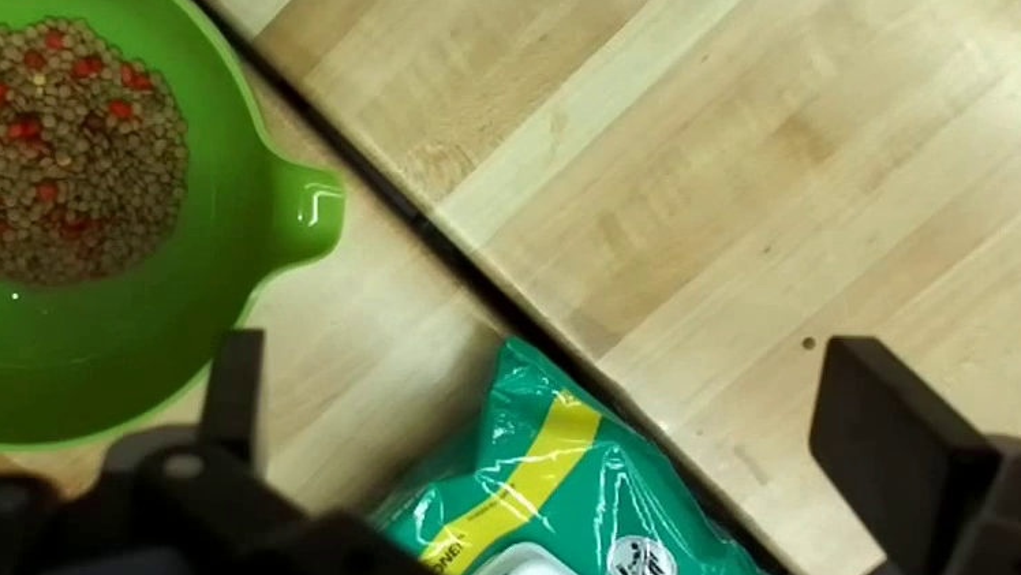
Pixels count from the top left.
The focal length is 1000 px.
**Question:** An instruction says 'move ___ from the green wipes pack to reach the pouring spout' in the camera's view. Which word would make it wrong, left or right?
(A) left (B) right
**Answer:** (B)

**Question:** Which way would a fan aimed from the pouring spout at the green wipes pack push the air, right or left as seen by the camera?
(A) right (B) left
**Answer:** (A)

